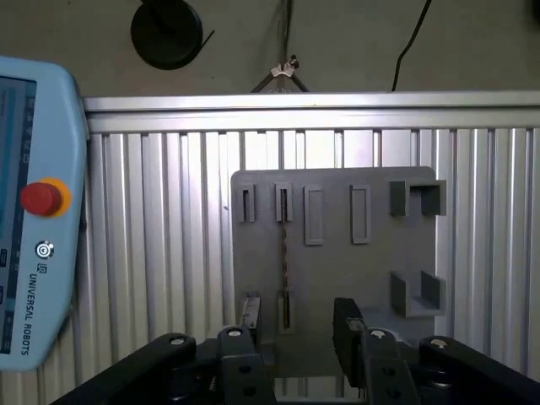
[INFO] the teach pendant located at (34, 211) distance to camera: 11.4 in
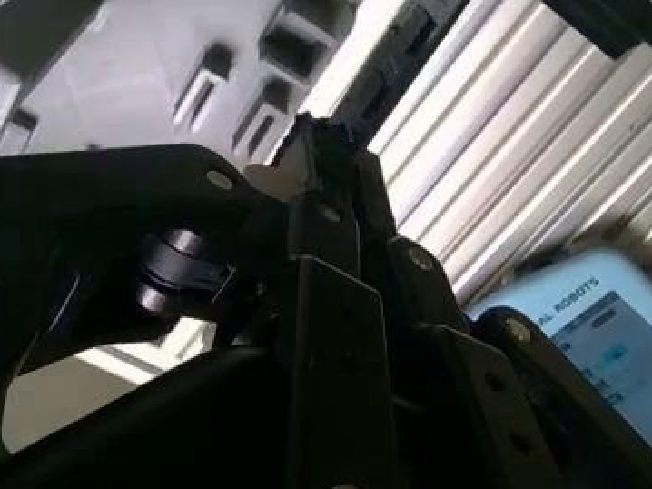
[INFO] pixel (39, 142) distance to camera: 15.3 in
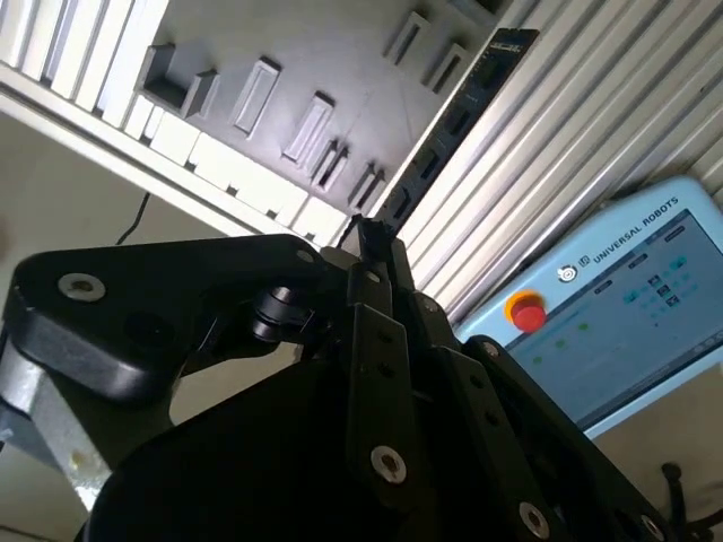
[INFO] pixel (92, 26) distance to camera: 12.8 in
